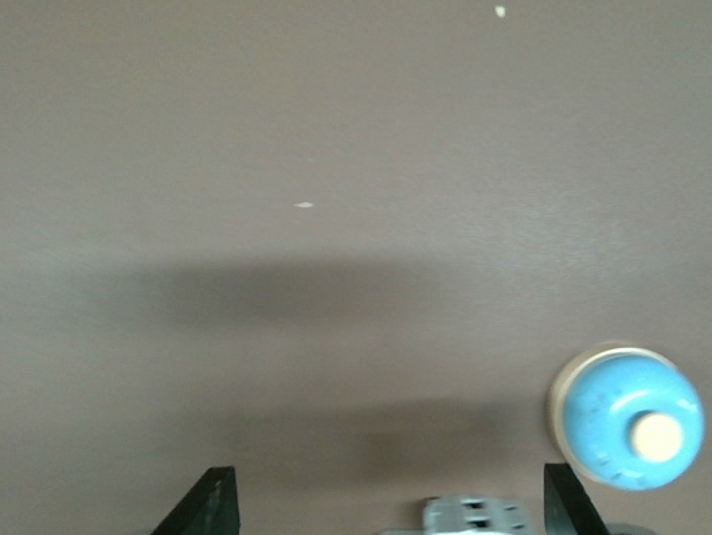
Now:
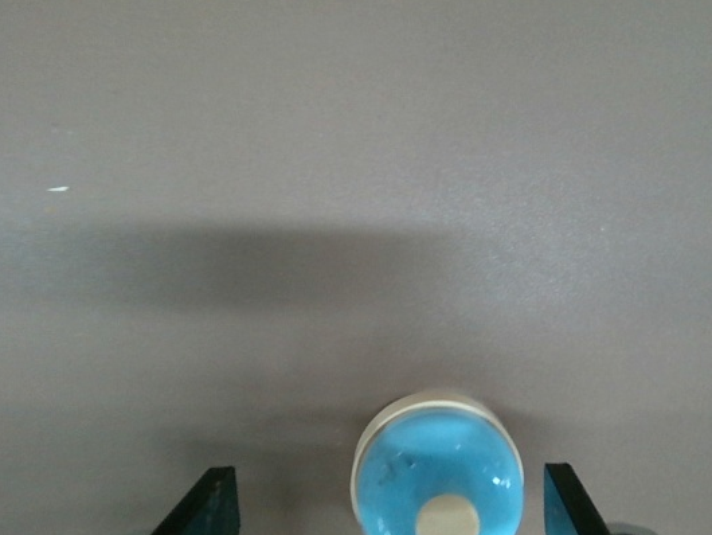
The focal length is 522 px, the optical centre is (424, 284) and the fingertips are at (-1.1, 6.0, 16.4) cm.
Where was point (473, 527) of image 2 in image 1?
[677, 435]
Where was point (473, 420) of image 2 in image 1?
[651, 359]
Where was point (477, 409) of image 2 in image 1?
[647, 353]
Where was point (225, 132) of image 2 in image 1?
[431, 151]
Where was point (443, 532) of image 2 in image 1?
[655, 441]
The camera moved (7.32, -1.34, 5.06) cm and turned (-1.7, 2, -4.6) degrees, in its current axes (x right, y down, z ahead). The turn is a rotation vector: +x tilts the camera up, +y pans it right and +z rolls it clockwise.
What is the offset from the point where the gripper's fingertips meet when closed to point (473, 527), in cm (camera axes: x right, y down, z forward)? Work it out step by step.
Same point in image 1: (677, 435)
Lens distortion: small
Corrected for the turn = (677, 435) rotated by (1.7, -2, 4.6) degrees = (641, 435)
Disparity in x = 641 - 473 = 168 px
Pixels from centre = 641 - 424 = 217 px
Depth = (focal length * move right - pixels from centre * move ahead) / disparity = (522 * 7.32 - 217 * 5.06) / 168 = (3821.04 - 1098.02) / 168 = 2723.02 / 168 = 16.2 cm
Right of the camera = (x - centre x) * depth / focal length = (473 - 424) * 16.2 / 522 = 1.5 cm
Down from the camera = (y - centre y) * depth / focal length = (527 - 284) * 16.2 / 522 = 7.5 cm
Offset = (right, down, depth) - fingertips = (1.5, 7.5, 16.2) - (-1.1, 6.0, 16.4) = (2.6, 1.5, -0.2) cm
Between the fingers? maybe
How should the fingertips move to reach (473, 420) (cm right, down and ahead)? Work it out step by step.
Same point in image 1: (651, 359)
Lens distortion: small
Corrected for the turn = (651, 359) rotated by (1.7, -2, 4.6) degrees = (623, 359)
Disparity in x = 623 - 473 = 150 px
Pixels from centre = 623 - 424 = 199 px
Depth = (focal length * move right - pixels from centre * move ahead) / disparity = (522 * 7.32 - 199 * 5.06) / 150 = (3821.04 - 1006.94) / 150 = 2814.1 / 150 = 18.8 cm
Right of the camera = (x - centre x) * depth / focal length = (473 - 424) * 18.8 / 522 = 1.8 cm
Down from the camera = (y - centre y) * depth / focal length = (420 - 284) * 18.8 / 522 = 4.9 cm
Offset = (right, down, depth) - fingertips = (1.8, 4.9, 18.8) - (-1.1, 6.0, 16.4) = (2.9, -1.1, 2.4) cm
Between the fingers? no
